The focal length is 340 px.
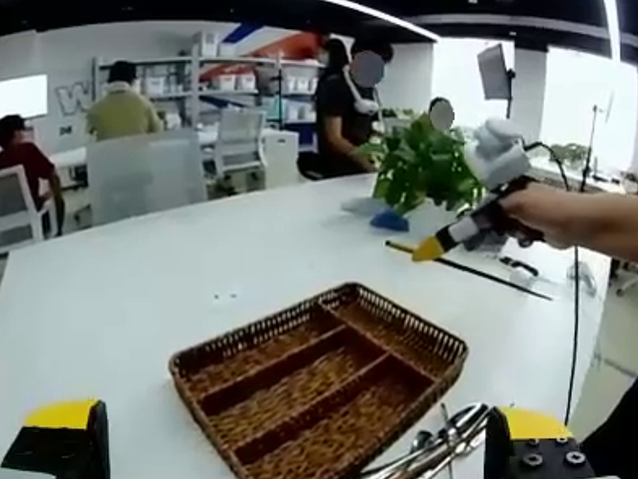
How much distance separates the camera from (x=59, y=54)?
10.063ft

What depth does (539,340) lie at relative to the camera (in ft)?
1.756

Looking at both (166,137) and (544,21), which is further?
(544,21)

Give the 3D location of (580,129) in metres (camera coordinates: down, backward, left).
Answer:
(-1.643, -3.847, -3.940)

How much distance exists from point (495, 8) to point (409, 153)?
502.6 centimetres

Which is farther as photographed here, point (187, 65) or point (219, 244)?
point (187, 65)

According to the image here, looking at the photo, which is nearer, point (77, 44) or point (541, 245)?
point (541, 245)

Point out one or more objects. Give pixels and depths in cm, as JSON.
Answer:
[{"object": "white table", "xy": [120, 293], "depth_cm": 60.9}]

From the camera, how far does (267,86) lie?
4718mm

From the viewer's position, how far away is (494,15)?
13.019ft

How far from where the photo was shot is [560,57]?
3.824 meters

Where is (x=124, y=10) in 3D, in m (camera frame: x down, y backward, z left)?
(-3.109, -3.301, 2.573)

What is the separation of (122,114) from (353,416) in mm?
2139

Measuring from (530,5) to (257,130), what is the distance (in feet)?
13.974

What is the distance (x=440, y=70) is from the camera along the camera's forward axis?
5272mm

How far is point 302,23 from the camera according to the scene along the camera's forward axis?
480.8cm

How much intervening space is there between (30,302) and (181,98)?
436.5 cm

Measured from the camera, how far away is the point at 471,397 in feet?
1.400
